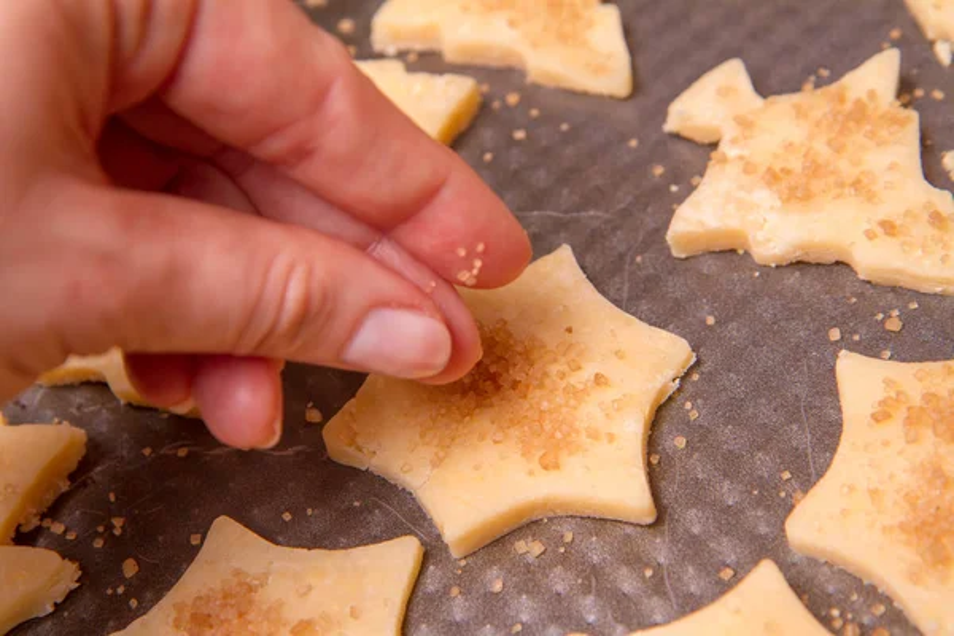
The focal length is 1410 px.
is the spot at (662, 21) behind the spot at (900, 356) depth-wise
(yes/no)
Yes.
From this vantage point, how far off is the star-shaped cookie dough at (525, 412)? Report lengths in millimetres. Number only.
237
Is the spot at (172, 496) nearer than 120 millimeters to the camera or not? (yes/no)
No.
Find the depth of the spot at (223, 512). Report lengths in millimetres. Number only.
243
